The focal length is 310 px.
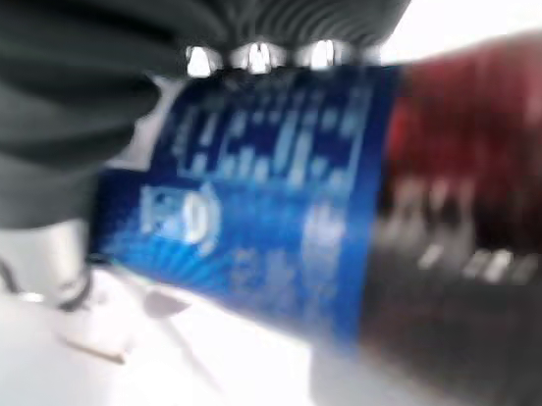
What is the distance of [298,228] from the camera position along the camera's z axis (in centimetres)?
7.5

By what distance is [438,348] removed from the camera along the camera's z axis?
0.203ft

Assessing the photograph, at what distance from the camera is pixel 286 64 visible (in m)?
0.08

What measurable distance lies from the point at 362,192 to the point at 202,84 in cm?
4.7

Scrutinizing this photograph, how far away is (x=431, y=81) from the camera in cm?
6.7

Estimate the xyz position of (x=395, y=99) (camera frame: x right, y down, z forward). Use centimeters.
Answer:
(2.6, -2.1, 6.9)

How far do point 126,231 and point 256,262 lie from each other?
37mm

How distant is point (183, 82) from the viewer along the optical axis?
7.5cm

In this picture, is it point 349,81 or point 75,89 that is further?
point 349,81

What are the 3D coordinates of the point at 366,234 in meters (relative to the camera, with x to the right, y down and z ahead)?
(0.019, 0.007, 0.065)

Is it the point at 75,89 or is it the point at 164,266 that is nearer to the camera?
the point at 75,89

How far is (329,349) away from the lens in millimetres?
81

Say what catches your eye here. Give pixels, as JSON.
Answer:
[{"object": "cola bottle", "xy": [265, 218]}]

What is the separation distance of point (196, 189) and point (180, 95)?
0.02 meters

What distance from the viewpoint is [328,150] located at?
7.2 cm

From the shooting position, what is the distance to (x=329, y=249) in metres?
0.07
